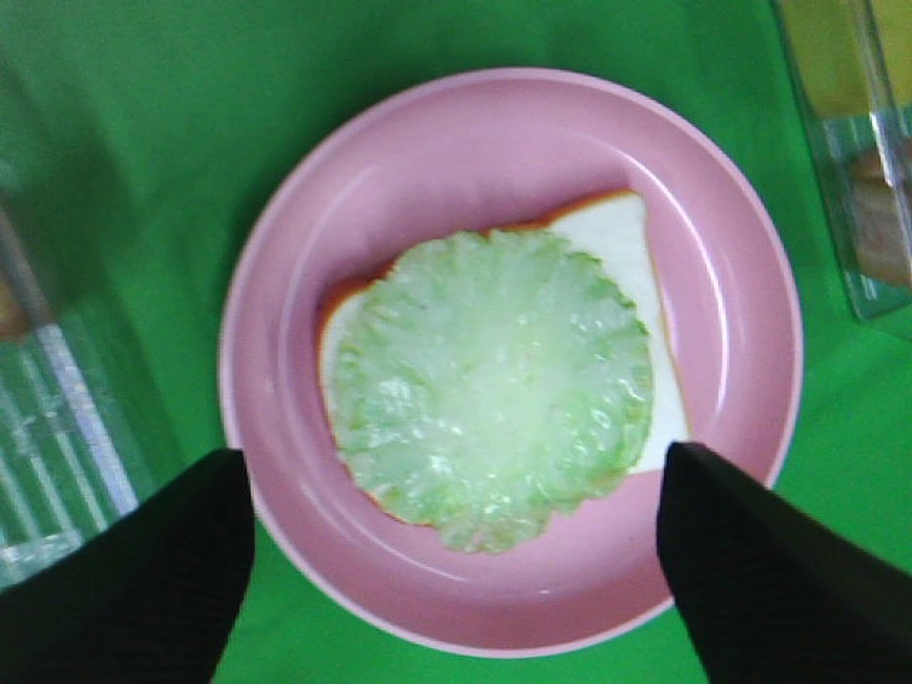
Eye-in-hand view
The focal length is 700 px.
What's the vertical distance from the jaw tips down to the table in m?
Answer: The drop is 0.149 meters.
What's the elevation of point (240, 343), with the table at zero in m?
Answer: Its height is 0.025 meters.
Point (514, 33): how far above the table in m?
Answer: It's 0.000 meters up.
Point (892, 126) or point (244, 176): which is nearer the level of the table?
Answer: It's point (244, 176).
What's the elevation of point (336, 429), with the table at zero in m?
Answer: It's 0.022 meters up.
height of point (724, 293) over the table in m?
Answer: Its height is 0.015 meters.
